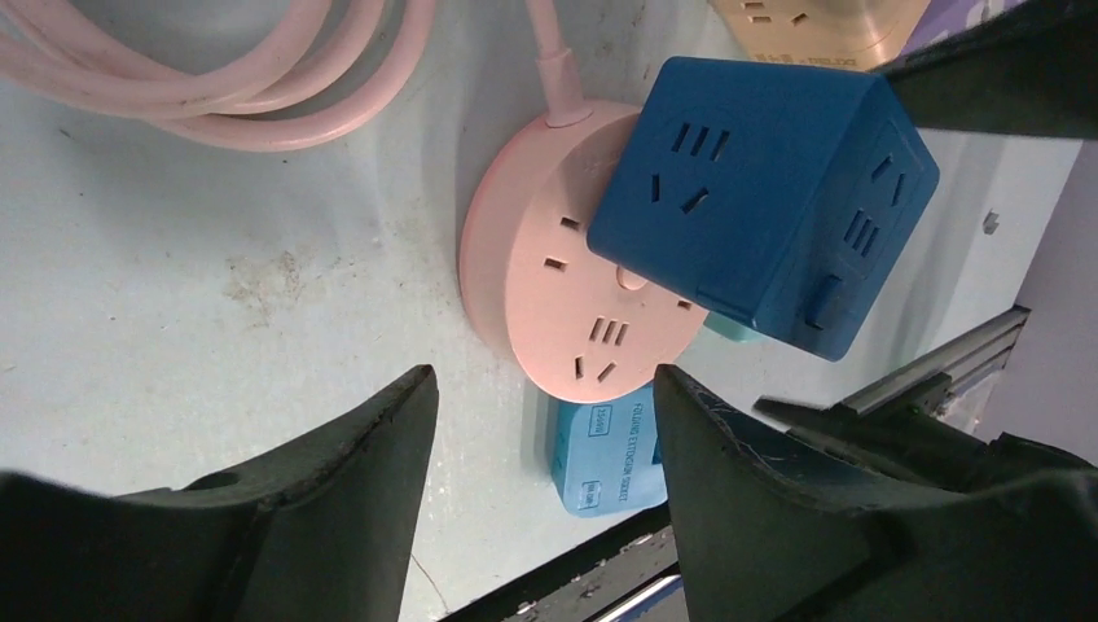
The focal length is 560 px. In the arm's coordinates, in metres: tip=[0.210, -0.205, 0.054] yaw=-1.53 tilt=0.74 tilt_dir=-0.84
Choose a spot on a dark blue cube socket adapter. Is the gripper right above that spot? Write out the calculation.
Dark blue cube socket adapter: at (776, 178)
Where the gripper would land: (488, 336)
Error right in the image: about 0.040 m
Error up in the image: about 0.054 m
Image right, in the arm's axes = (cos(yaw), sin(yaw)) = (cos(-1.53), sin(-1.53)) = (0.041, -0.999)
Image up, in the arm's axes = (-sin(yaw), cos(yaw)) = (0.999, 0.041)
Move = error right * image right + error up * image up = 0.040 * (0.041, -0.999) + 0.054 * (0.999, 0.041) = (0.056, -0.038) m
Goal = tip + move = (0.210, -0.205) + (0.056, -0.038) = (0.266, -0.243) m
Length of the move = sqrt(0.056^2 + (-0.038)^2) = 0.068 m
Lined up (within 0.02 m)? 0.068 >= 0.02, so no
